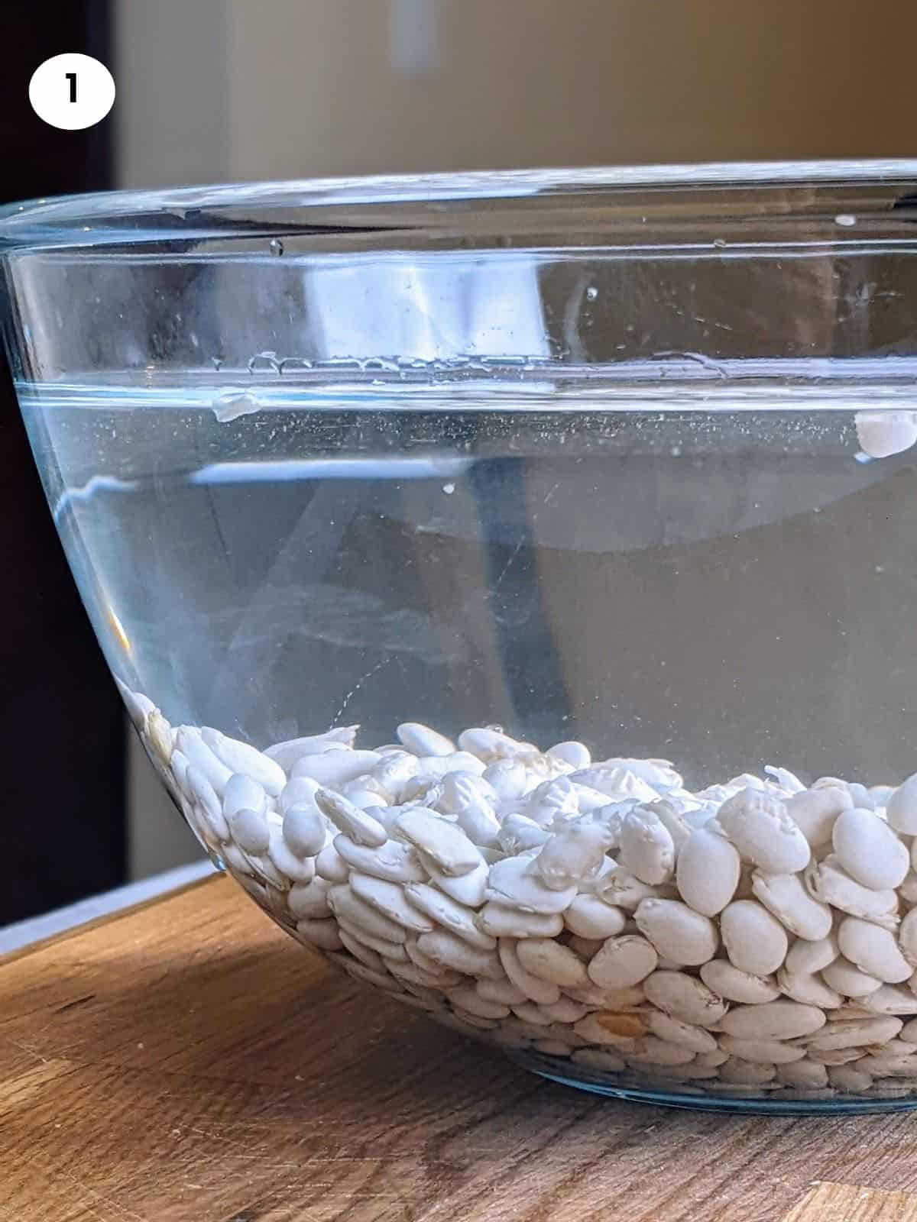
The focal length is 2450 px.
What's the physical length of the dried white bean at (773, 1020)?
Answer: 0.021 meters
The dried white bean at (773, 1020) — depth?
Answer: 0.492 meters
